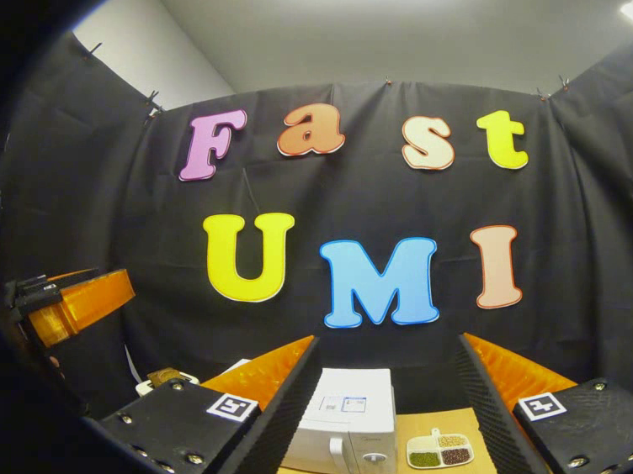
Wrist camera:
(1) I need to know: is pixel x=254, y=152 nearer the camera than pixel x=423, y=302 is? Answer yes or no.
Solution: no
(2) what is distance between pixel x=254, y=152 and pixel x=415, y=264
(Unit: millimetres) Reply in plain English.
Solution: Estimated: 678 millimetres.
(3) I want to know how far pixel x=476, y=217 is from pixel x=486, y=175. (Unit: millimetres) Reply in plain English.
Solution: Estimated: 180 millimetres.
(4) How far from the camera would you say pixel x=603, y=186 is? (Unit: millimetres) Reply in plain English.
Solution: Close to 466 millimetres.
